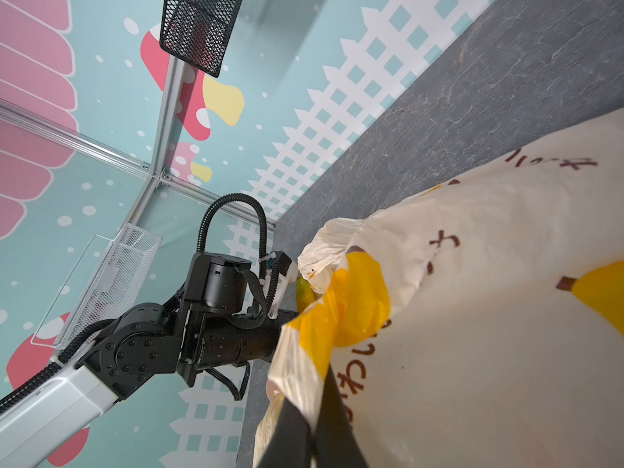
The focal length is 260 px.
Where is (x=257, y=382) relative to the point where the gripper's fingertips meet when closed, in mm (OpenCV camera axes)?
(-135, 298, 572)

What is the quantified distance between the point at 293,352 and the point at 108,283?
0.712 metres

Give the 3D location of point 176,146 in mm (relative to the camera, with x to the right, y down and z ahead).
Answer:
(-393, -240, 759)

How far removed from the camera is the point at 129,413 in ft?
2.027

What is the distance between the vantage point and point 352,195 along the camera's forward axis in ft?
1.875

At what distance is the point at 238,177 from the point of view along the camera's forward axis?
84.7cm

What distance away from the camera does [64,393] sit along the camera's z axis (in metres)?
0.253

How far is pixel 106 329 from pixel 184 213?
0.626 metres

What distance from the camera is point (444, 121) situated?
1.347 feet

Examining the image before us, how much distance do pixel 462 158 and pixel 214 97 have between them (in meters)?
0.563

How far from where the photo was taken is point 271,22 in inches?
19.37

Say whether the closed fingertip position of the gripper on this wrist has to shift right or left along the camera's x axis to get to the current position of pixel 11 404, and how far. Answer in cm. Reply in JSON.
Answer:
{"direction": "left", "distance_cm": 28.2}

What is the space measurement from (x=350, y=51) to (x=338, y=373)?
0.563m

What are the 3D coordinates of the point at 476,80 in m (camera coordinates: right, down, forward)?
(0.247, -0.217, 0.383)

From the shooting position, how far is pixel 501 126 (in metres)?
0.327

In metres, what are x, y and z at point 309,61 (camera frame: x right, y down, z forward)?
(-0.004, -0.343, 0.542)

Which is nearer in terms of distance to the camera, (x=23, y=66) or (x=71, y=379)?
(x=71, y=379)

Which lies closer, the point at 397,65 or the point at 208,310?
the point at 208,310

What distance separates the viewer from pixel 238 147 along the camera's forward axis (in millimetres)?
743

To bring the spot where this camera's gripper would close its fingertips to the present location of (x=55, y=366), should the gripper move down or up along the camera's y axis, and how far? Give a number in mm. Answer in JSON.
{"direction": "down", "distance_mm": 81}

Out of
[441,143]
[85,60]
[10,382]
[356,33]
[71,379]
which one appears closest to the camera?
[71,379]

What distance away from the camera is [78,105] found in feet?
2.209

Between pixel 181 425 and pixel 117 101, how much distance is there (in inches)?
30.46

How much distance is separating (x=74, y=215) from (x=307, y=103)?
658mm

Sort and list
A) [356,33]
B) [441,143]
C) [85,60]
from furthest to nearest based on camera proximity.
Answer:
[85,60] → [356,33] → [441,143]

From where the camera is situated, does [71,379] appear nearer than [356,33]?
Yes

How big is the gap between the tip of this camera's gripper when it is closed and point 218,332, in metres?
0.251
